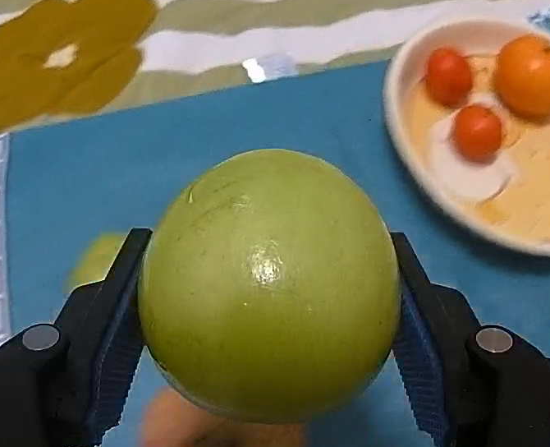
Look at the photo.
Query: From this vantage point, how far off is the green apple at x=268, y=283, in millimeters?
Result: 81 millimeters or so.
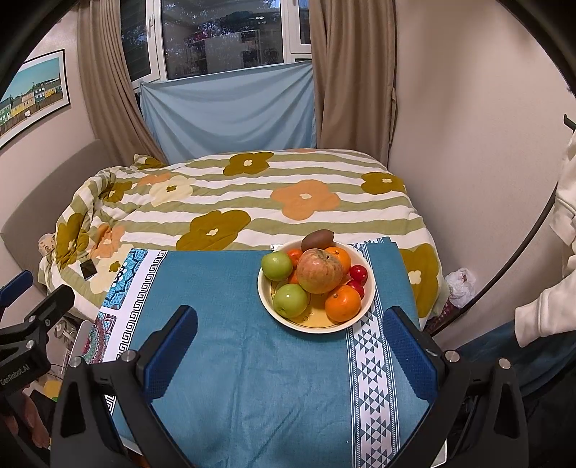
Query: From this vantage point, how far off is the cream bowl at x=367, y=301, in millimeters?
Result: 329 millimeters or so.
